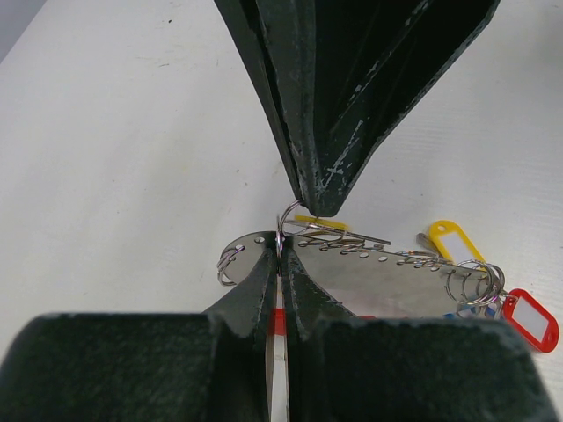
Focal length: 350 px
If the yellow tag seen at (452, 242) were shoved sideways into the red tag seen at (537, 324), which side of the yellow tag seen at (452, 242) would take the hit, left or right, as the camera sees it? right
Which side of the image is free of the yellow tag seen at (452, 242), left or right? left
